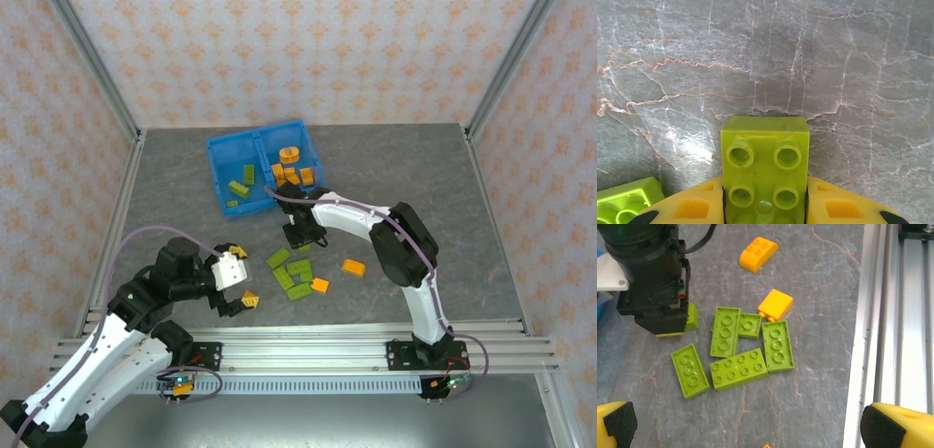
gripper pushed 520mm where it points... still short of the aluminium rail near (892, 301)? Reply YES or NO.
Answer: NO.
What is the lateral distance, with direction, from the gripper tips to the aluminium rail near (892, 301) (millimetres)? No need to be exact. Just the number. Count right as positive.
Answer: 186
